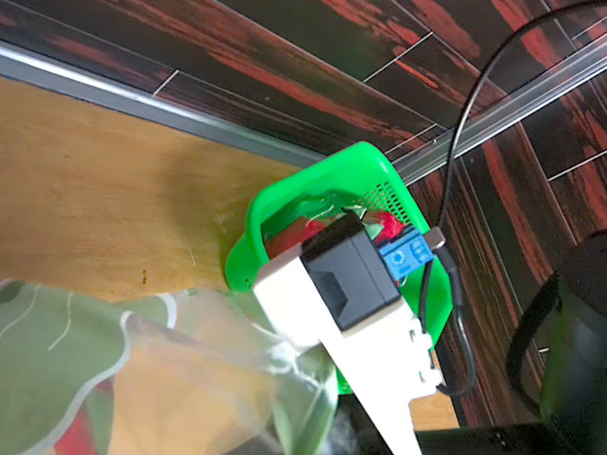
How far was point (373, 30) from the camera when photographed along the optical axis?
550mm

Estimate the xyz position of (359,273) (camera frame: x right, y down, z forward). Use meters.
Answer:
(0.019, 0.014, 0.159)

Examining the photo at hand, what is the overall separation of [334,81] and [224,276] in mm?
289

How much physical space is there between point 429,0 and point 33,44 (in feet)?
1.395

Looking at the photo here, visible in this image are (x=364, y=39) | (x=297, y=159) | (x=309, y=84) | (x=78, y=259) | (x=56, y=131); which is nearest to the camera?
(x=78, y=259)

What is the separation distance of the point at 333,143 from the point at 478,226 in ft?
0.939

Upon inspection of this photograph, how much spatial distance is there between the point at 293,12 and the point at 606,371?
1.457ft

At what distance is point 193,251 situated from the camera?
512 mm

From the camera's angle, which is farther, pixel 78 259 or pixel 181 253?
pixel 181 253

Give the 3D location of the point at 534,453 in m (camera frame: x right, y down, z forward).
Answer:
(0.085, 0.078, 0.177)

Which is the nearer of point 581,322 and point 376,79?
point 581,322

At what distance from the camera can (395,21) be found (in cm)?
55.0

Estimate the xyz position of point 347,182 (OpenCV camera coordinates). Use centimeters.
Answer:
(6.4, -6.3, 68.7)

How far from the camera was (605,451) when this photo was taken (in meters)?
0.153

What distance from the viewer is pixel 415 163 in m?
0.883

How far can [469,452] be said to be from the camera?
0.180 meters

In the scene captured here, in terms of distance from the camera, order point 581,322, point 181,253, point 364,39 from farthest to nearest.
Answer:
1. point 364,39
2. point 181,253
3. point 581,322

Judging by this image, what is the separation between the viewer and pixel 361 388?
157mm

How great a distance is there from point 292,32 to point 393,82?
0.202 m

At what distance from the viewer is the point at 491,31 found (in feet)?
2.023

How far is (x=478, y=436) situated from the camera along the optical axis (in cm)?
18.7

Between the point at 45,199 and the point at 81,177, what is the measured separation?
4.5 cm
